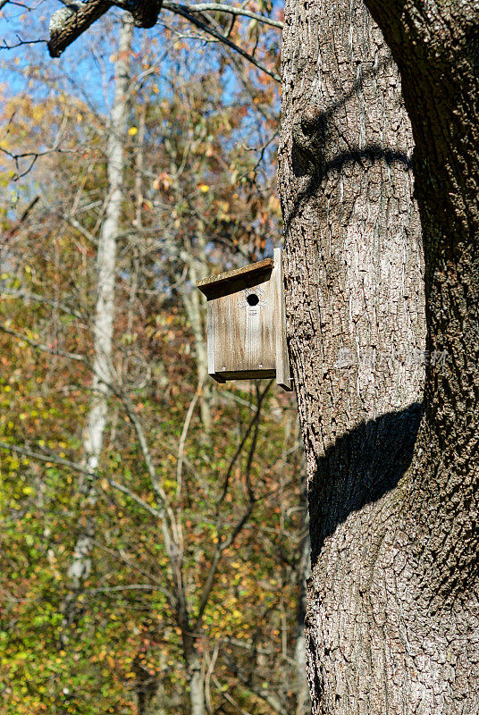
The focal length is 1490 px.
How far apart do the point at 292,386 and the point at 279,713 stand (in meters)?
8.02

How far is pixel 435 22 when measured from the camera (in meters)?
2.37

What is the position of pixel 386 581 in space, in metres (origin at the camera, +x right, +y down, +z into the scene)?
(0.35, 0.54, 3.58)

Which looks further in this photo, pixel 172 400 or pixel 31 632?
pixel 172 400

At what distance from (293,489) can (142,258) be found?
3334 millimetres

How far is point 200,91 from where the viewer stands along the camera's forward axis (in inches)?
575

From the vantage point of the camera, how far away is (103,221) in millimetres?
17000

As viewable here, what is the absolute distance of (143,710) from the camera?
1503cm

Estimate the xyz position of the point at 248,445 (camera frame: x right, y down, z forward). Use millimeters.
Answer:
(97, 907, 15391)

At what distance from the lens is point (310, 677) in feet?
13.1

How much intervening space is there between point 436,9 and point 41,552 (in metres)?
12.3

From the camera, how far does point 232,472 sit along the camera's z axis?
14578mm

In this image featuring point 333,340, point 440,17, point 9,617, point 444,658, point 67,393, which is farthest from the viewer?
point 67,393

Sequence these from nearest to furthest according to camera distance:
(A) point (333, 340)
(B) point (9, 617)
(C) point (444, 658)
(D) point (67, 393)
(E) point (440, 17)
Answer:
(E) point (440, 17)
(C) point (444, 658)
(A) point (333, 340)
(B) point (9, 617)
(D) point (67, 393)

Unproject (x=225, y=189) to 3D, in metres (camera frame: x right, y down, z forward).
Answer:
(-0.14, -1.65, 14.68)

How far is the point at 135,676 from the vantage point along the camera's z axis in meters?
13.5

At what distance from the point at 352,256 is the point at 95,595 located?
31.2ft

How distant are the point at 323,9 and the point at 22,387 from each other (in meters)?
13.1

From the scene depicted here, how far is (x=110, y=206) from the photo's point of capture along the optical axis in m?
17.0

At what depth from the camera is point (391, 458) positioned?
3.89 meters

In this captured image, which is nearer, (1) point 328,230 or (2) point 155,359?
(1) point 328,230

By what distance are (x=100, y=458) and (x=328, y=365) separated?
33.7ft

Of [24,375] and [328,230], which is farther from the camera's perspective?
[24,375]
